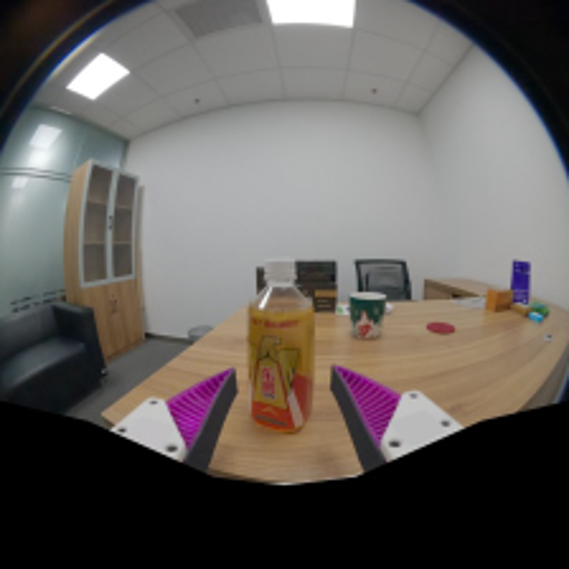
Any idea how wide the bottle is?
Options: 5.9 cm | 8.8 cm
5.9 cm
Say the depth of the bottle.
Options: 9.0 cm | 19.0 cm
19.0 cm
